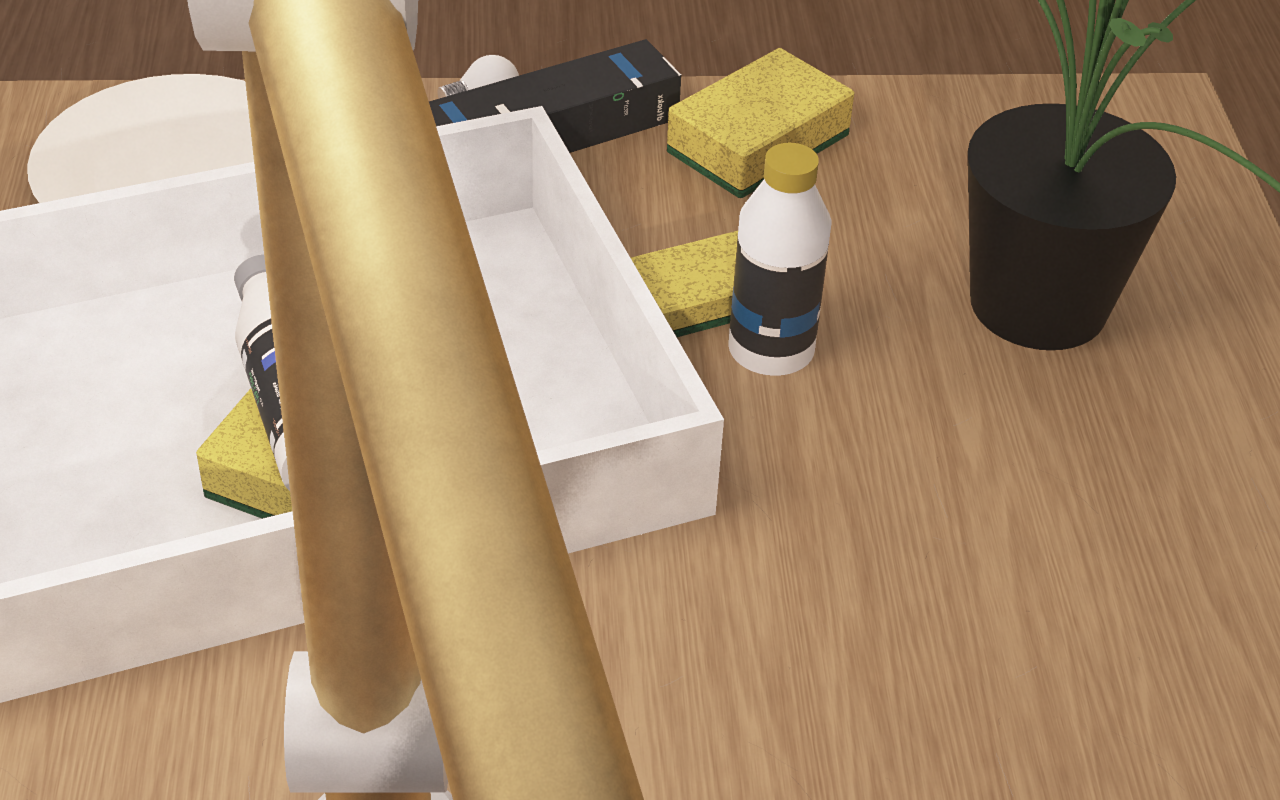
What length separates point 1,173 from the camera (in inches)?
50.20

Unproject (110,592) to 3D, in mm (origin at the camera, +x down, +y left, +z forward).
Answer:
(94, 260, 943)

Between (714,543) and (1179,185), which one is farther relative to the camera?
(1179,185)

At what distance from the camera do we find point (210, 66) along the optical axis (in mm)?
2458

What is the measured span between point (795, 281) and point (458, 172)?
0.807 ft

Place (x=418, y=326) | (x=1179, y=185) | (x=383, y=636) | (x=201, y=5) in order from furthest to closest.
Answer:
(x=1179, y=185) → (x=383, y=636) → (x=201, y=5) → (x=418, y=326)

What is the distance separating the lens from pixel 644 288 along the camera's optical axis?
1098 millimetres

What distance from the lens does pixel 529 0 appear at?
2.593 m

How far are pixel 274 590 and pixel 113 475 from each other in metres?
0.153

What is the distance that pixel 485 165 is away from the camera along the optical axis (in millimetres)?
1225

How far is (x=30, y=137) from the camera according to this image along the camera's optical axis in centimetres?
130.4

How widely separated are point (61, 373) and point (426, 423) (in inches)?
27.43

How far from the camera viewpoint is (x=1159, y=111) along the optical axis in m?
1.370

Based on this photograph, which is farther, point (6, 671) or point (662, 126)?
point (662, 126)

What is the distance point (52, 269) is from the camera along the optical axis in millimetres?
1158

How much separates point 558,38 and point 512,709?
213.8 cm

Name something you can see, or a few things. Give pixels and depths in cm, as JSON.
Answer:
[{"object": "bottle", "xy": [780, 265], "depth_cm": 109.9}]

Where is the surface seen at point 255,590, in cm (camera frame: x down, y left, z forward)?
(9.7, 19.6, 98.0)
